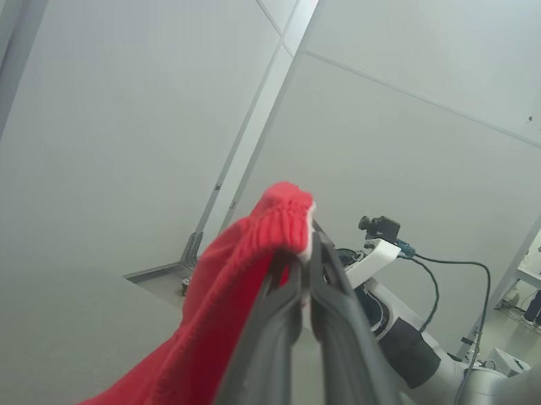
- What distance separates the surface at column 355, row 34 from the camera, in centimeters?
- Approximately 116cm.
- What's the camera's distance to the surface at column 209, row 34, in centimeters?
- Maybe 114cm.
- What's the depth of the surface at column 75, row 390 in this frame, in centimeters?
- Roughly 43cm from the viewpoint.
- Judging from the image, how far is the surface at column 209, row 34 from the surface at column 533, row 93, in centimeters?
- Around 106cm.
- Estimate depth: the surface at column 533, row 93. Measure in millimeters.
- It's 991mm away.
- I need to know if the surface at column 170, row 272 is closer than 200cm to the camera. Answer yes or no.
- yes
